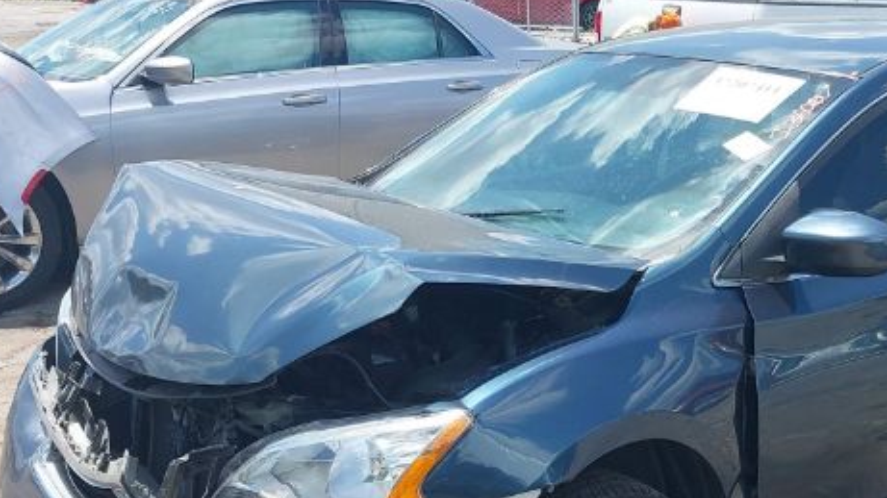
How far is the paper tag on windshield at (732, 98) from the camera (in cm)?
390.4
